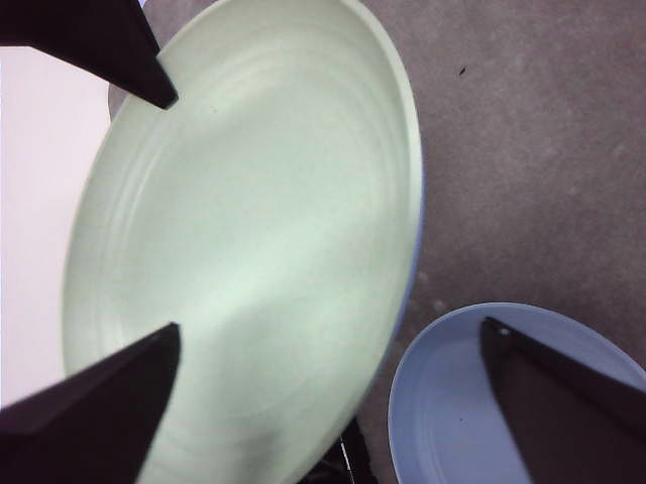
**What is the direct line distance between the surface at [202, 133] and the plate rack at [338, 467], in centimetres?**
32.4 cm

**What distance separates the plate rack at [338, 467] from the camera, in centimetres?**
Approximately 40.1 cm.

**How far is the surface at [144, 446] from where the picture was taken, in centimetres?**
Looks like 11.0 cm.

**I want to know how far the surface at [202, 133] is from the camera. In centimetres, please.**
19.6 cm, roughly.

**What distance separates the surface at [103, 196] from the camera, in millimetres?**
Roughly 210 mm from the viewpoint.

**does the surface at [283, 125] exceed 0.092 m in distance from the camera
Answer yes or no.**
yes

